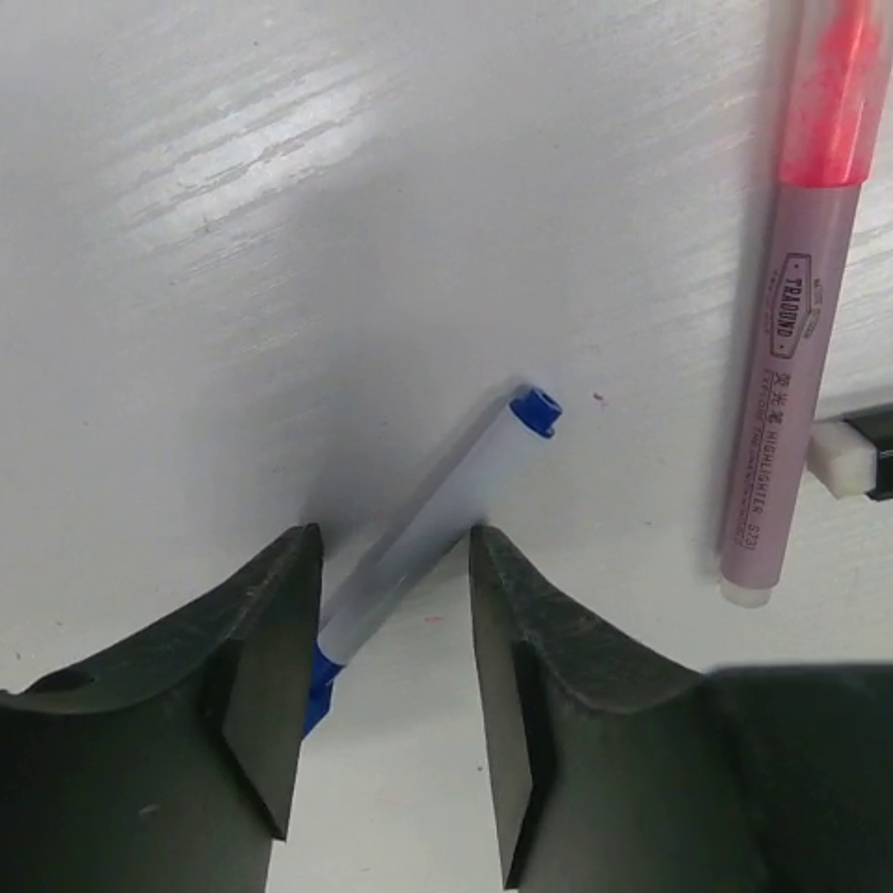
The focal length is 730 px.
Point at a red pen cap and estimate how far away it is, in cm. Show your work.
Position in the image: (849, 36)
Edge pixels: (793, 84), (881, 98)
Apparent size = sqrt((881 - 793)^2 + (98 - 84)^2) = 89 px
True size: about 1.2 cm
Distance from the camera = focal length * true size / apparent size = 730 * 1.2 / 89 = 9.8 cm
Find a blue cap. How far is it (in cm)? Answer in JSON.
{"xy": [534, 408], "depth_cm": 13.1}
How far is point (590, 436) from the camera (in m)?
0.137
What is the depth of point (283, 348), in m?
0.130
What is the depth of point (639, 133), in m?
0.112
